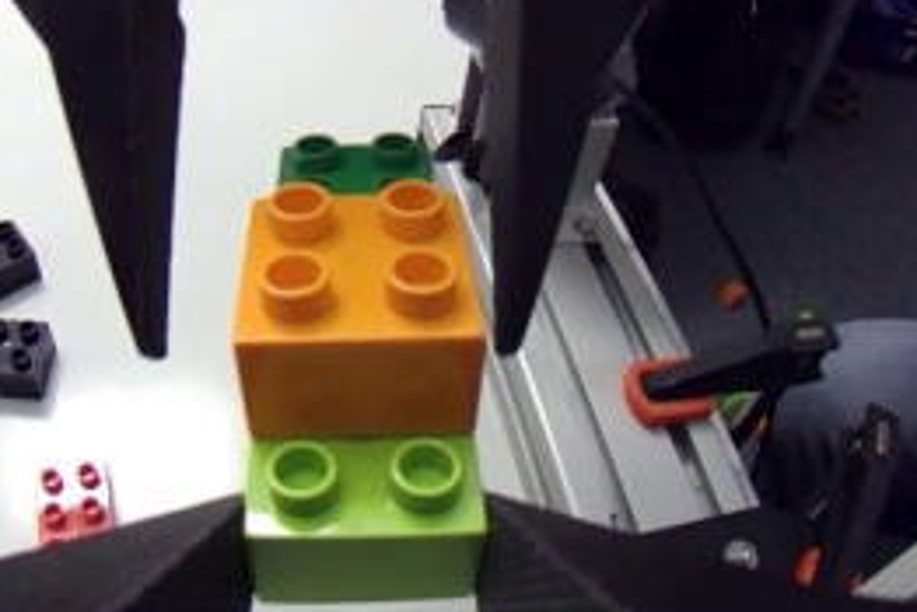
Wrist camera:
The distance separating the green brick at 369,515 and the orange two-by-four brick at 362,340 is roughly 2.4 cm.
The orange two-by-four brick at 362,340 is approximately 3.2 cm in width.
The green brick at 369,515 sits 10.4 cm from the camera.
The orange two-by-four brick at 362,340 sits 10.3 cm from the camera.
